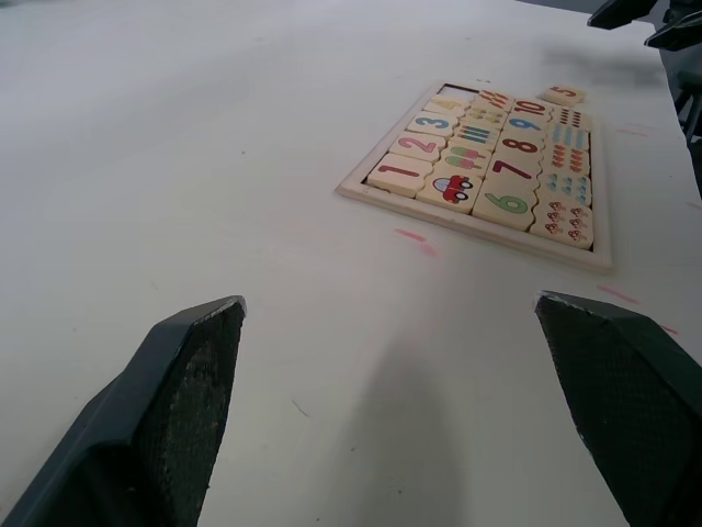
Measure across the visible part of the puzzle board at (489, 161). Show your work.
Actual span ≈ 13.0 cm
Edges: (388, 132), (607, 196)
Span in pixels = √((607 − 388)² + (196 − 132)²) = 228 px
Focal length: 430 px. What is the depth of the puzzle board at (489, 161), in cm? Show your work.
Depth = focal length × actual span ÷ span in pixels = 430 × 13.0 ÷ 228 = 24.5 cm
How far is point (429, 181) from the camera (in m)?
0.225
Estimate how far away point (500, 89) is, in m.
0.361
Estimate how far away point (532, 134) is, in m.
0.284
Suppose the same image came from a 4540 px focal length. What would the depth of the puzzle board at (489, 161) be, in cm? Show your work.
Depth = focal length × actual span ÷ span in pixels = 4540 × 13.0 ÷ 228 = 258.9 cm
